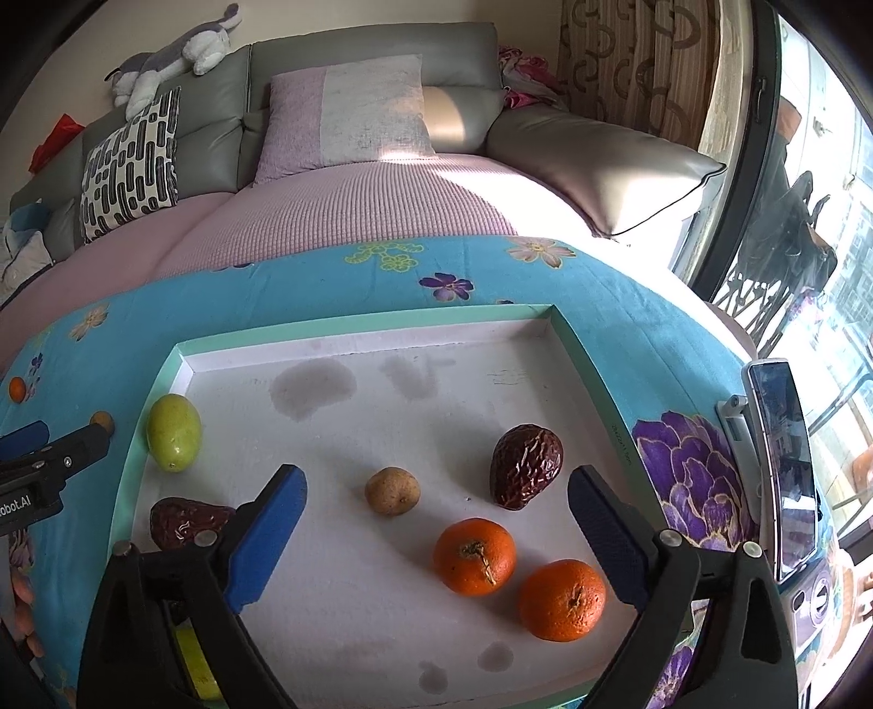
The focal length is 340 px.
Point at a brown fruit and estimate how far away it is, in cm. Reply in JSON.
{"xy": [528, 454], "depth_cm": 15.3}
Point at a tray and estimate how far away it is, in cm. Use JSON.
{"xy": [353, 621], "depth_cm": 12.2}
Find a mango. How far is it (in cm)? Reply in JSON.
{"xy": [174, 429], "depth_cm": 14.8}
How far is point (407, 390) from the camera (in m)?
0.21
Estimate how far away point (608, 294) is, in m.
0.30
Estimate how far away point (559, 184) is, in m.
0.51
